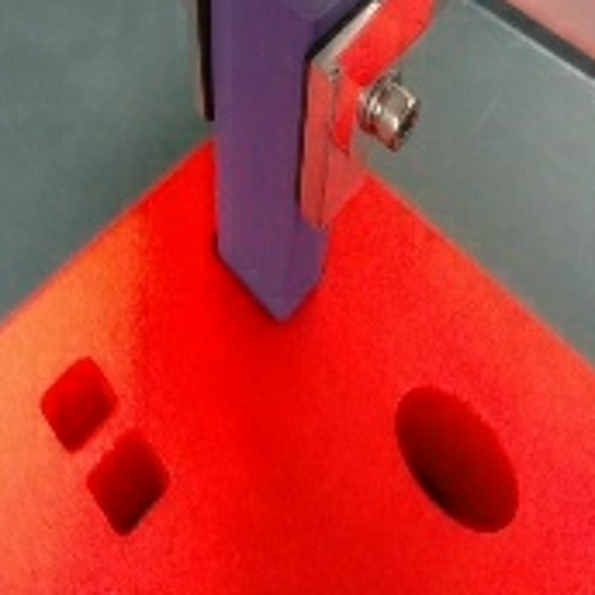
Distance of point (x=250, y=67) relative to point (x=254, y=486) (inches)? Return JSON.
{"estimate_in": 3.4}

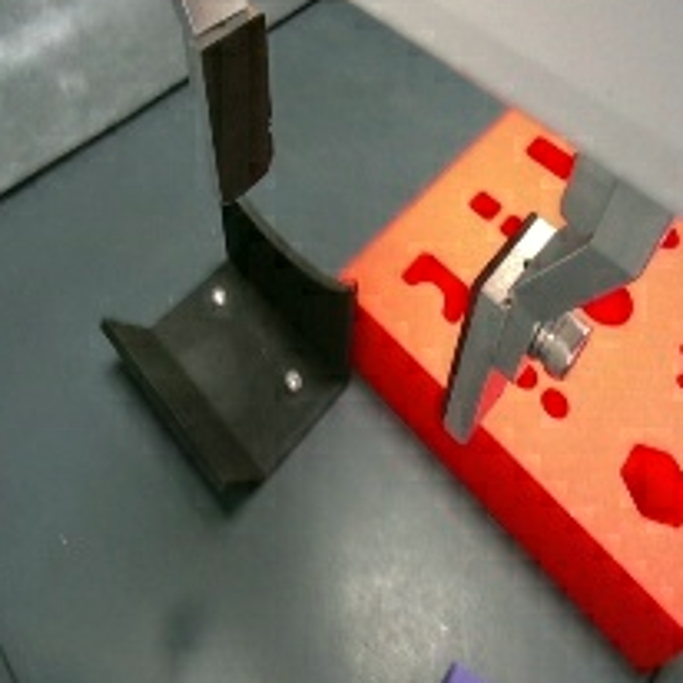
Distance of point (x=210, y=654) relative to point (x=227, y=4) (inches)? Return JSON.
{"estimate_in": 9.1}

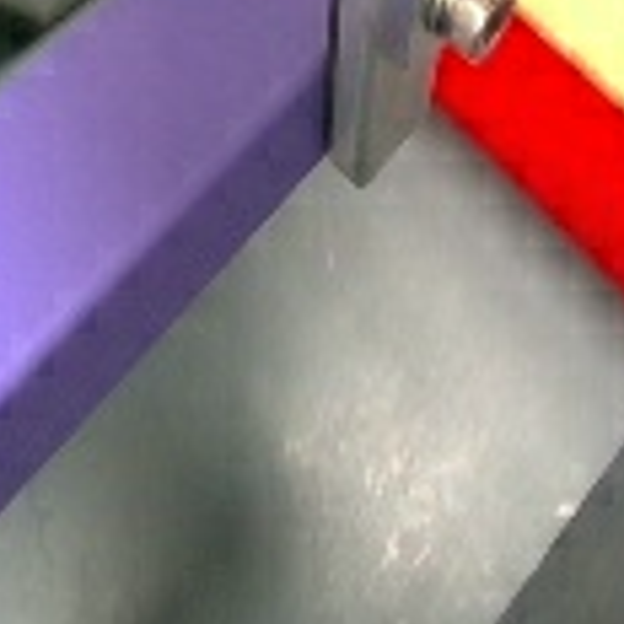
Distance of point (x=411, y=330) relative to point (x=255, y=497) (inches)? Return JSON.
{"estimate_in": 2.4}

